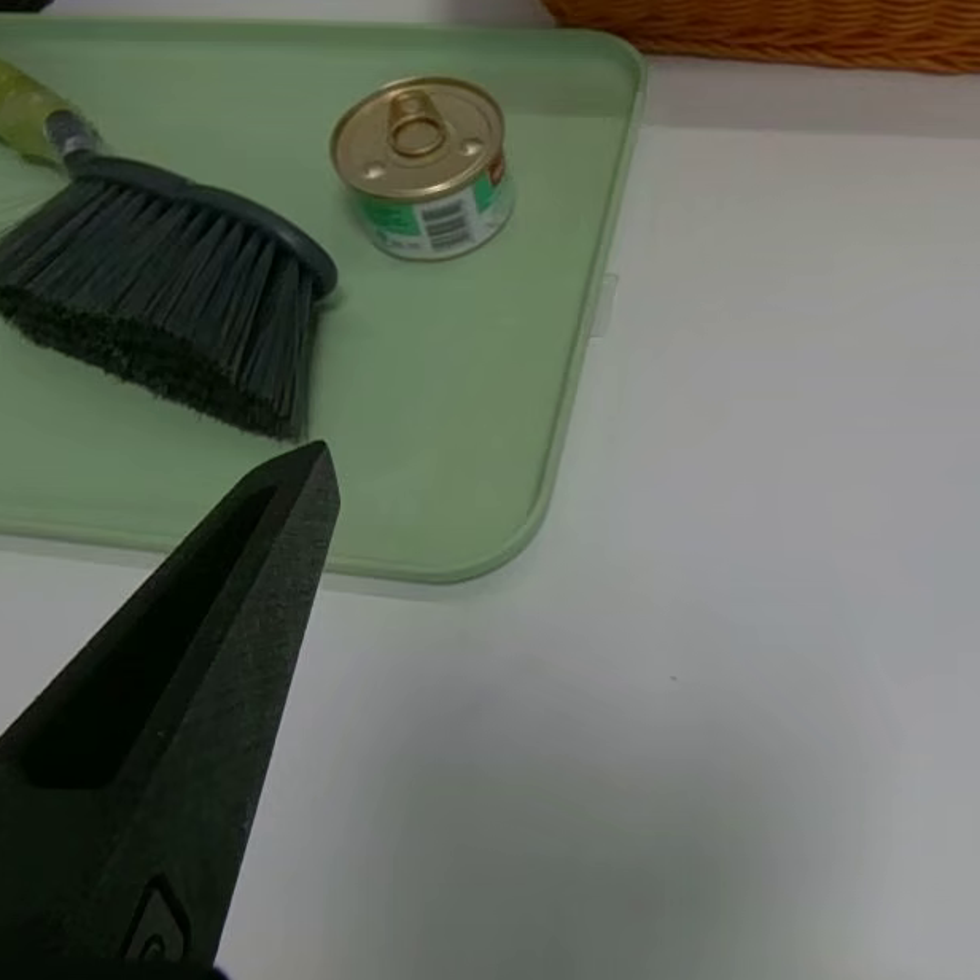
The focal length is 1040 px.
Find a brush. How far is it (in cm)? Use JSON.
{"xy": [158, 279], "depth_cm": 34.3}
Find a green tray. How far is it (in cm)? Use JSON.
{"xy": [73, 458], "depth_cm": 36.4}
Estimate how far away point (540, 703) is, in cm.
30.8
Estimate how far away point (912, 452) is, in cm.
34.3
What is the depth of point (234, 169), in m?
0.435
